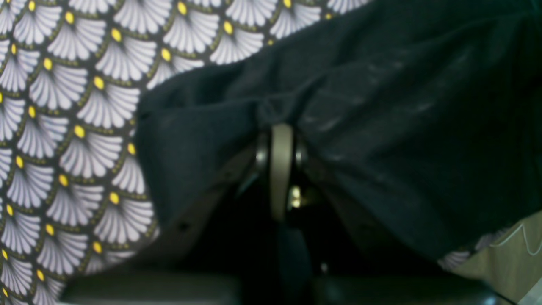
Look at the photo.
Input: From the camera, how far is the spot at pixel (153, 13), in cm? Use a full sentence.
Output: The camera sees the spot at pixel (153, 13) at a depth of 12.7 centimetres.
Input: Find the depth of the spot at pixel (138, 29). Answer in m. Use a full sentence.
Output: Relative to the camera, the spot at pixel (138, 29) sits at a depth of 0.128 metres.
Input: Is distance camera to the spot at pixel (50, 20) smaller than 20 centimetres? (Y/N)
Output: Y
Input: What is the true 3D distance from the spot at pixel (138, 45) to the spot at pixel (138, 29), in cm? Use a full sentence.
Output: As the crow flies, the spot at pixel (138, 45) to the spot at pixel (138, 29) is 0.9 centimetres.
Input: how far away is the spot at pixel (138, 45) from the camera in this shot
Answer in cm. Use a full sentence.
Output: The spot at pixel (138, 45) appears at a camera distance of 12.9 centimetres.
